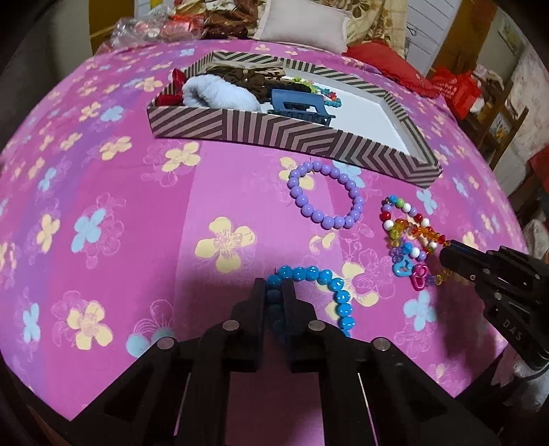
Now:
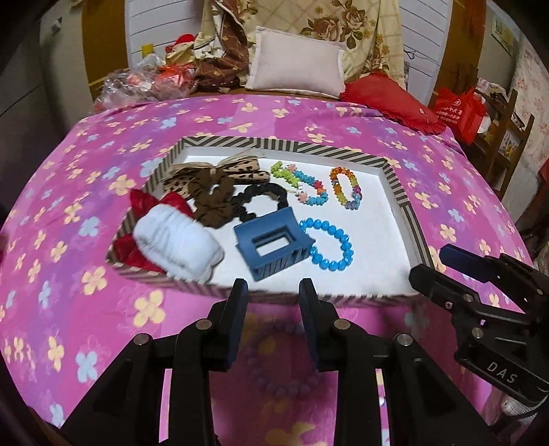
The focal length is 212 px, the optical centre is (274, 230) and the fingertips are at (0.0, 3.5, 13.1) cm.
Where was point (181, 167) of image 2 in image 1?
[216, 65]
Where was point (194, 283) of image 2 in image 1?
[246, 114]
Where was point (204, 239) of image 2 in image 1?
[250, 96]
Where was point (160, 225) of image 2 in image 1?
[210, 81]
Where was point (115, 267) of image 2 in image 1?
[156, 114]
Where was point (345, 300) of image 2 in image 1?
[371, 148]
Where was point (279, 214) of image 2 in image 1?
[307, 95]
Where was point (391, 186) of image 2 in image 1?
[392, 108]
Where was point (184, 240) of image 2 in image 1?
[233, 92]
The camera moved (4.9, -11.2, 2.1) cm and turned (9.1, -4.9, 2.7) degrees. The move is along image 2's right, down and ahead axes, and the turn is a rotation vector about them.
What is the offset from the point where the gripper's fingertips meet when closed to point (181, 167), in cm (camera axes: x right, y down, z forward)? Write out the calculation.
Same point in image 1: (216, 65)
Lens distortion: too large to triangulate
Depth by eye ~ 24.3 cm
Right of the camera ~ -11.9 cm
Down from the camera ~ -8.1 cm
Offset = (right, down, depth) - fingertips = (-11.9, -8.1, 24.3) - (0.0, 3.5, 13.1) = (-11.9, -11.6, 11.2) cm
If I closed now, would that point be between the fingertips? no
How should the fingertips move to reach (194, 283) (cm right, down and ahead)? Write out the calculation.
Same point in image 1: (246, 114)
Lens distortion: too large to triangulate
Depth by eye ~ 15.3 cm
Right of the camera ~ -6.3 cm
Down from the camera ~ 4.1 cm
Offset = (right, down, depth) - fingertips = (-6.3, 4.1, 15.3) - (0.0, 3.5, 13.1) = (-6.3, 0.6, 2.2) cm
If I closed now, would that point be between the fingertips? no
